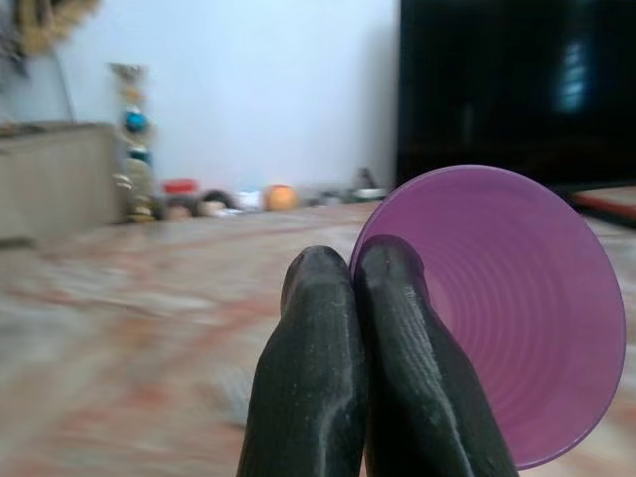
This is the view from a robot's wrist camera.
The estimated depth of point (17, 240) from the camera is 755mm.
The estimated depth of point (523, 295) from the camera is 127mm.
The estimated depth of point (171, 338) from the camera is 378mm.
The estimated depth of point (496, 256) from the camera is 131mm.
The estimated depth of point (26, 444) from the camera is 267mm.
The estimated depth of point (434, 318) from the camera is 67mm.
Point (496, 256) and point (171, 338) sit about 327mm from each other.
Measured in 3D, the distance from point (139, 113) to point (17, 240) is 566mm.
